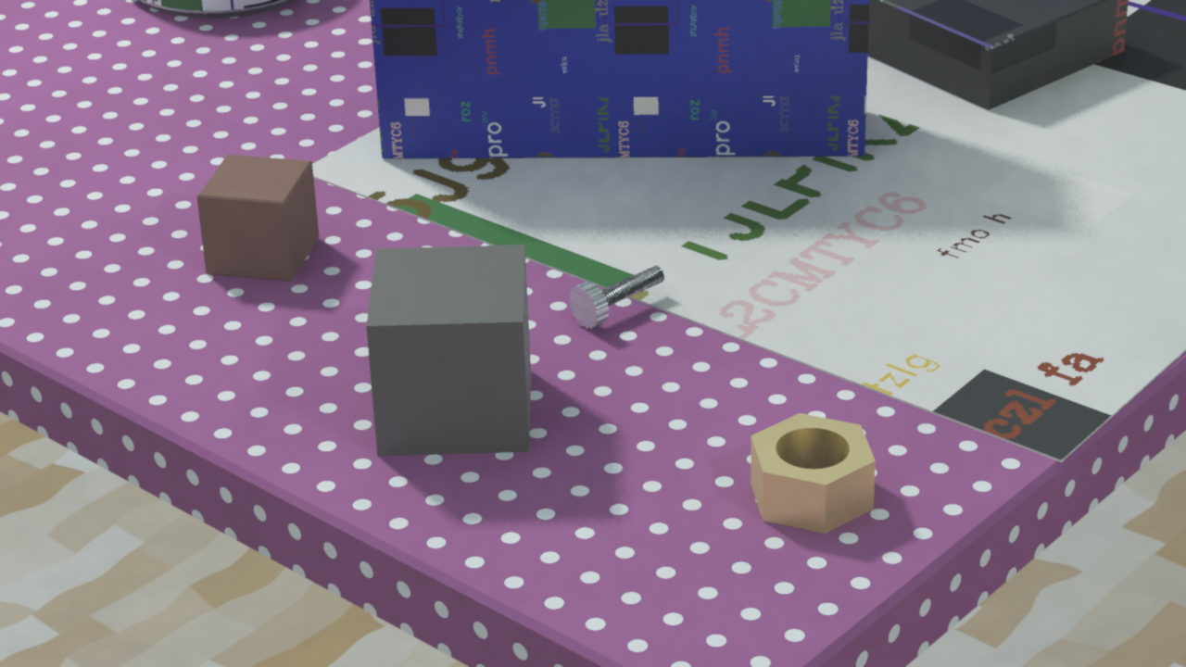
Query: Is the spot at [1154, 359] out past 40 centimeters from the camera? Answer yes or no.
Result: yes
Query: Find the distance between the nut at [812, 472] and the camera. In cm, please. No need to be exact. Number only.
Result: 74
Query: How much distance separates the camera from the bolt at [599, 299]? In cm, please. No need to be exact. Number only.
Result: 83
